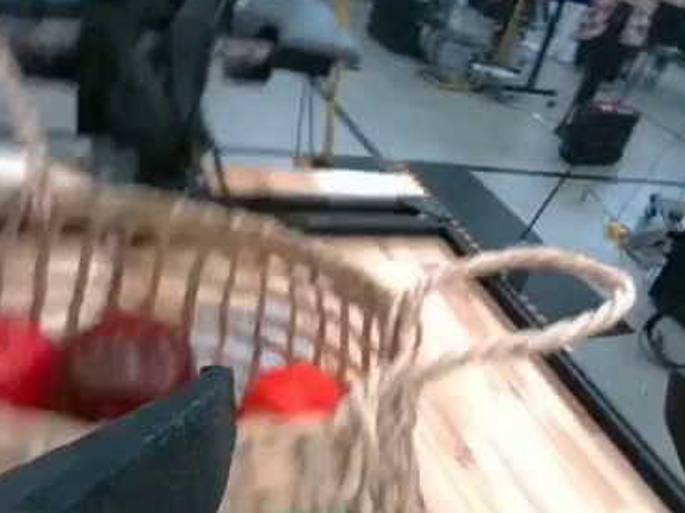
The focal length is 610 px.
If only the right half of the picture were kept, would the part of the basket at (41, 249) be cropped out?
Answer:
yes
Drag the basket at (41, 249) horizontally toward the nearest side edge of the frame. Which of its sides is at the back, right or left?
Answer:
right
